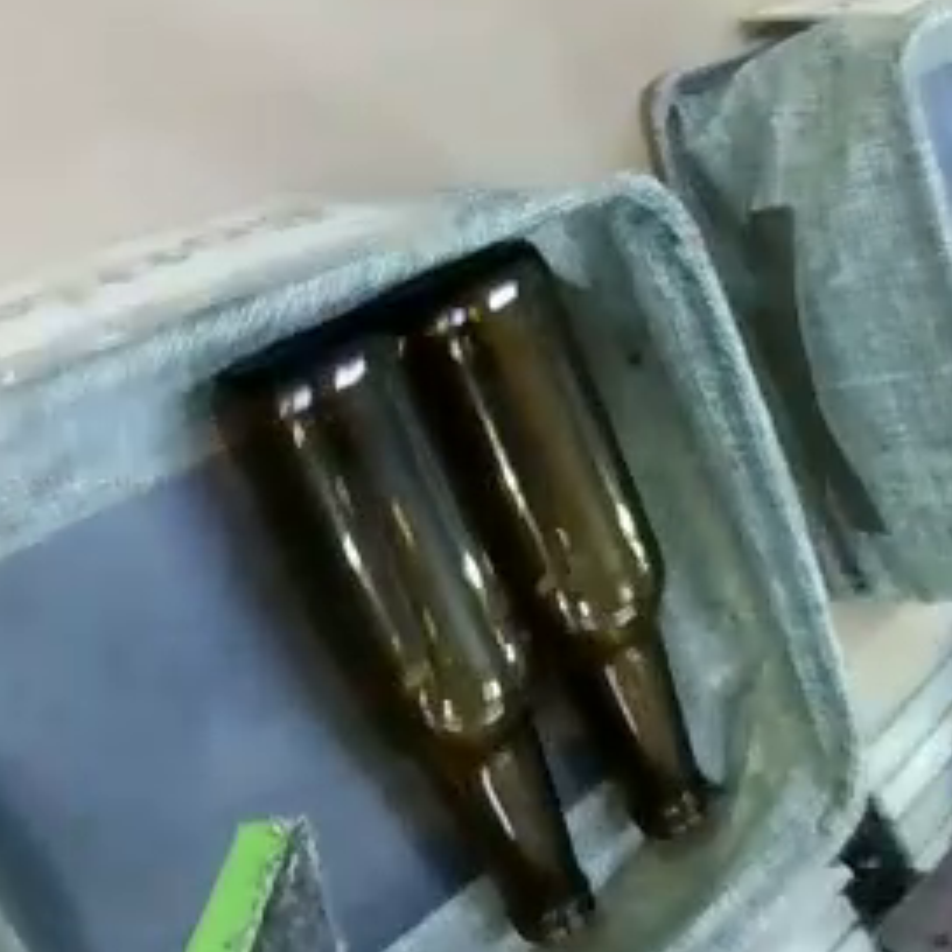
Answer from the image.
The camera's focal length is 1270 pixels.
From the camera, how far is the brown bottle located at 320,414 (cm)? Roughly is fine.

32

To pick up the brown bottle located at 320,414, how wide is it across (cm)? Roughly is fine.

5

